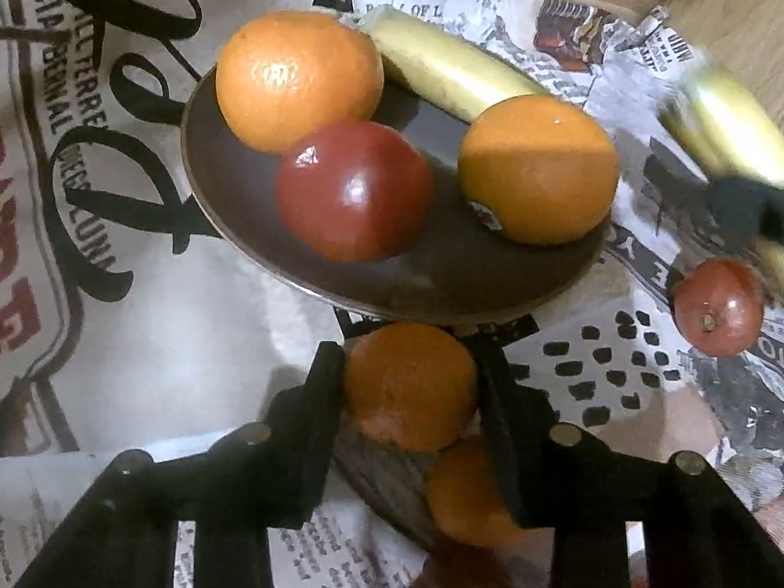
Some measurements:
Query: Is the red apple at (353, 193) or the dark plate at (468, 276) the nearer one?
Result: red apple
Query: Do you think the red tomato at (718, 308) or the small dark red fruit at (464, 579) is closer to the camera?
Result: small dark red fruit
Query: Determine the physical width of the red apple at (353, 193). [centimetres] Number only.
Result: 4.6
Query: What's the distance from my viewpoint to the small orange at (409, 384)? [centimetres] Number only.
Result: 9.8
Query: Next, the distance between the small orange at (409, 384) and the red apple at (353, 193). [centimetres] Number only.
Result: 5.5
